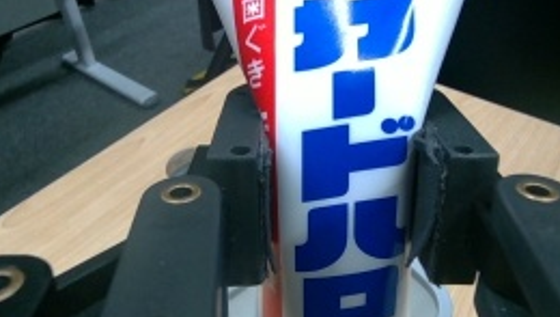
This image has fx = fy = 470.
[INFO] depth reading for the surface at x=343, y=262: 0.096 m
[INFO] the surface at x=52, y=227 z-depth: 0.383 m
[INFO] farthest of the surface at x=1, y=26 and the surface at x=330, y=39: the surface at x=1, y=26
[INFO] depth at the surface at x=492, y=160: 0.078 m
